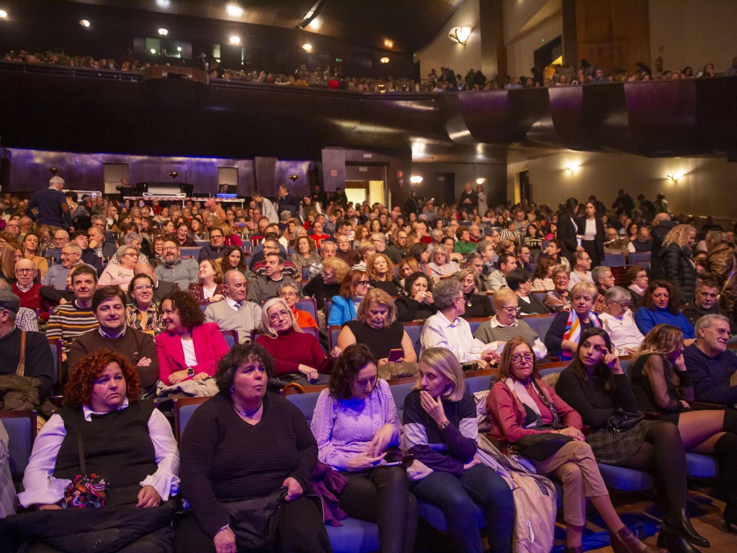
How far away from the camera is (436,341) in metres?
3.11

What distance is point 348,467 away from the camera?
2.12 meters

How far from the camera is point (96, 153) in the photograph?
13.2 m

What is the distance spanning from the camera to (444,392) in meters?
2.20

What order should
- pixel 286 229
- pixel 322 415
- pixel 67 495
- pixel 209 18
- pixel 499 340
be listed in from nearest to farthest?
1. pixel 67 495
2. pixel 322 415
3. pixel 499 340
4. pixel 286 229
5. pixel 209 18

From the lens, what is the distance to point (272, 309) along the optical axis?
279 cm

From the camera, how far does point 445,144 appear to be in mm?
14368

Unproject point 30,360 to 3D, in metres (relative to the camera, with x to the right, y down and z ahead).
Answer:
(-1.42, 0.35, 2.39)

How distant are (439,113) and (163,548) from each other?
12466 mm

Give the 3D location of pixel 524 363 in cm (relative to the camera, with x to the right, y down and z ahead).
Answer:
(66, 37, 245)

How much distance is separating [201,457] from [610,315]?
2719 millimetres

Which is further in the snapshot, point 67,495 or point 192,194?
point 192,194

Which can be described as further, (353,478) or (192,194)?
(192,194)

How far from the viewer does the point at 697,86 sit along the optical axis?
10059 mm

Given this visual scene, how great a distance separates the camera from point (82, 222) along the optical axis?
22.0ft

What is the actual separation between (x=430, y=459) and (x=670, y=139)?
1033 centimetres

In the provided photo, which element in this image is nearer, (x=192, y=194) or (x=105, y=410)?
(x=105, y=410)

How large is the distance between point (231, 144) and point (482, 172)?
7.69m

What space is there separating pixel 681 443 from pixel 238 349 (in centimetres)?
179

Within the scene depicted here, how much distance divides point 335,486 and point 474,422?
23.2 inches

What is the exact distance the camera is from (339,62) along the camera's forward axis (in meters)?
16.1

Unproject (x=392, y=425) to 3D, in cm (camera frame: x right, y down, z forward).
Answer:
(9, 57, 221)

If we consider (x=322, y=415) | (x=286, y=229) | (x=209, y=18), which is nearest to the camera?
(x=322, y=415)
